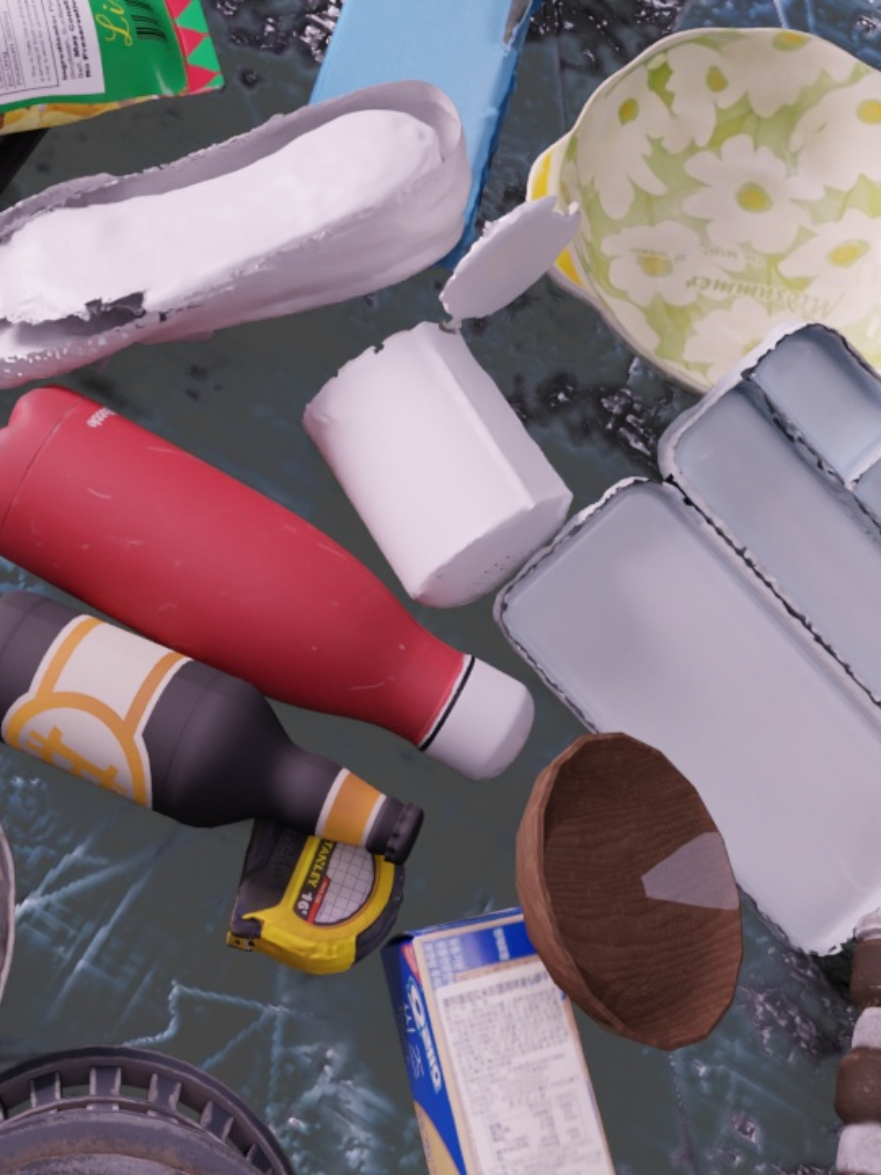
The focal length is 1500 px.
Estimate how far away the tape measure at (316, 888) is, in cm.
58.6
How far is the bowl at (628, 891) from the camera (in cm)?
56.0
